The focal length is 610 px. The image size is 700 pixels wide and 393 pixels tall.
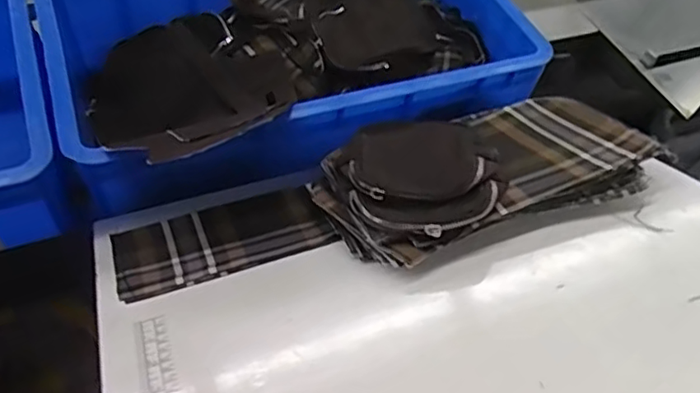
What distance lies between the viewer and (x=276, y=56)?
0.718 m

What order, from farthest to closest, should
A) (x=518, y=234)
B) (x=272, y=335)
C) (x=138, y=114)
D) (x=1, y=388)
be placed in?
(x=1, y=388) → (x=138, y=114) → (x=518, y=234) → (x=272, y=335)

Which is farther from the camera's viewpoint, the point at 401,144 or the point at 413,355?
the point at 401,144

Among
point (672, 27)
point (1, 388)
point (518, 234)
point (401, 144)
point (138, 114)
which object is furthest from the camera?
point (672, 27)

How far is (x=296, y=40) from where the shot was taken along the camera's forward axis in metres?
0.718

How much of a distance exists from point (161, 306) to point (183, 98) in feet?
0.921

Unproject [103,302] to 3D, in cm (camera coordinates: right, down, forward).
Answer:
(-19.3, 8.3, 48.0)

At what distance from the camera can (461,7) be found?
2.551 ft

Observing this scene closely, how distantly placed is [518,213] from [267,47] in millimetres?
369

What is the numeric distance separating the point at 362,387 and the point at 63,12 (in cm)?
60.0

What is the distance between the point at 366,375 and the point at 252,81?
0.366m

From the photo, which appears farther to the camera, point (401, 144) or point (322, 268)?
point (401, 144)

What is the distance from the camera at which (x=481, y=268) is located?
19.31 inches

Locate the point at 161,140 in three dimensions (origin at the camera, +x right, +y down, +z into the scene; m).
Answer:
(-0.170, -0.051, 0.553)

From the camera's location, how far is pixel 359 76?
27.07 inches

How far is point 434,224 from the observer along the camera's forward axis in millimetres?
485

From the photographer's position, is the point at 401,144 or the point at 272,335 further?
the point at 401,144

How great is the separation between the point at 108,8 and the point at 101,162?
366 millimetres

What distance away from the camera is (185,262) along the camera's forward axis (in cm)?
51.2

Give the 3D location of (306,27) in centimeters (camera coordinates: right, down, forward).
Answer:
(-5.2, -20.2, 73.3)

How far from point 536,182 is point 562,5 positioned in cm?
65.4

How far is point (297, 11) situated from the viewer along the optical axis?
2.509ft

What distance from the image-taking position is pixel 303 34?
0.728m
